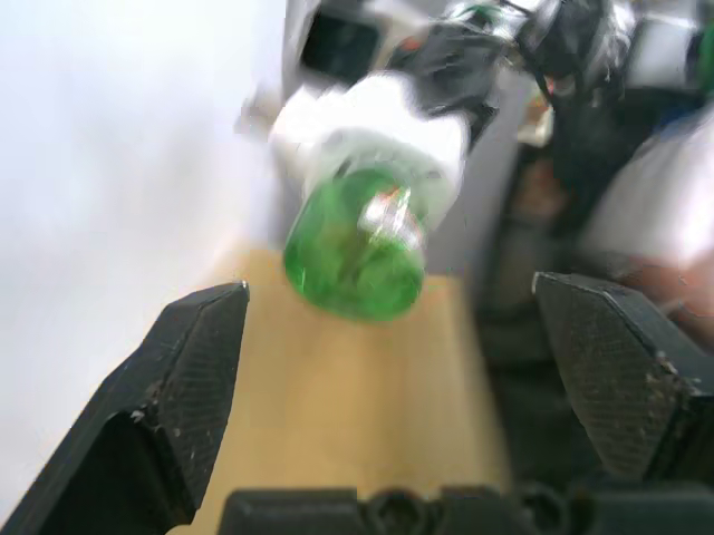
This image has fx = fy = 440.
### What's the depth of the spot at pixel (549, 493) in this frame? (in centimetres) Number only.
5.6

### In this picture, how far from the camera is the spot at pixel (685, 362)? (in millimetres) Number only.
64

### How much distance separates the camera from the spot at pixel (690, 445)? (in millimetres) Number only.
61

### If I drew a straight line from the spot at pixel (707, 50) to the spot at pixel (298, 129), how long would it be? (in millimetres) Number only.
300

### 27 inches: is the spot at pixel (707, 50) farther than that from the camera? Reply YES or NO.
NO

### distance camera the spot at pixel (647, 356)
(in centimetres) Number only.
6.7

